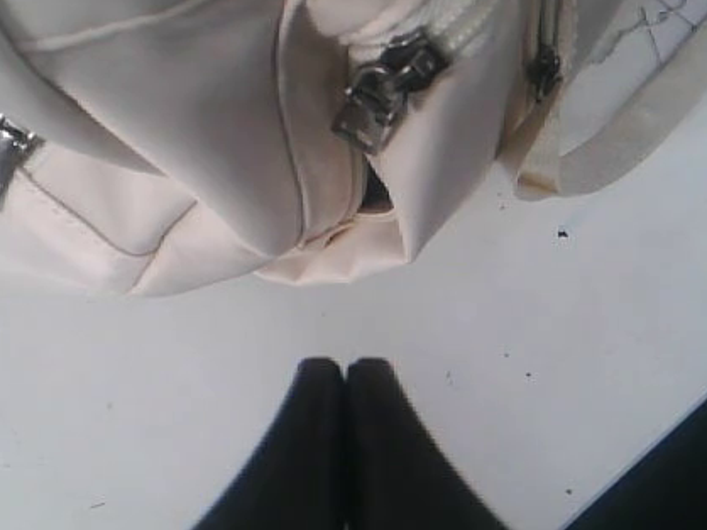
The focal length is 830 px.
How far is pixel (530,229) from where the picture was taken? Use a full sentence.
In this image, the depth of pixel (530,229) is roughly 30.0 centimeters.
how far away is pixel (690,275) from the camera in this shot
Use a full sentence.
From where the picture was taken, pixel (690,275) is about 30.7 centimeters away.
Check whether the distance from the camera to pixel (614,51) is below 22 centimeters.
no
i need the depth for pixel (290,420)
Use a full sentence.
The distance from the camera to pixel (290,420) is 9.8 centimeters.
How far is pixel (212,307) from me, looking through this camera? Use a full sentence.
Pixel (212,307) is at a depth of 27.7 centimeters.
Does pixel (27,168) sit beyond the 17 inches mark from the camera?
no
